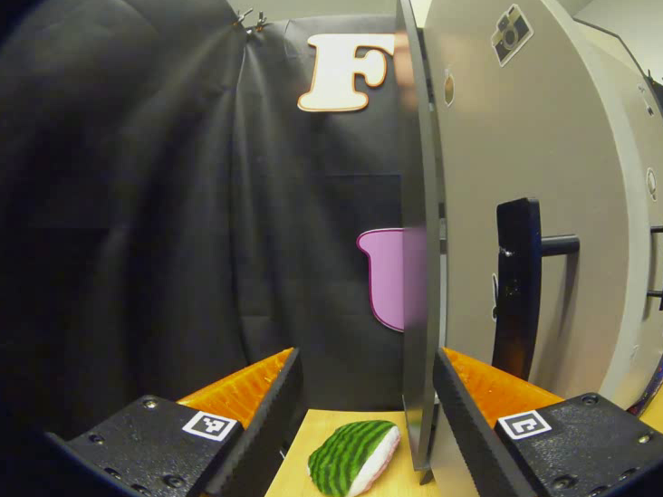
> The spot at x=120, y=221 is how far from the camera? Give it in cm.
Roughly 35.9 cm.
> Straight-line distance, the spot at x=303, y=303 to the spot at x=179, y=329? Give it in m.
Approximately 0.317 m.
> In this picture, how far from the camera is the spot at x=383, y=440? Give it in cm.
It's roughly 45.7 cm from the lens.
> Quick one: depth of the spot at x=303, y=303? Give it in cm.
Close to 70.5 cm.
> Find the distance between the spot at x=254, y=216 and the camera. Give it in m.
Depth: 0.679 m.
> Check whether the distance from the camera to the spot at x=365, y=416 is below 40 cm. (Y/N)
N
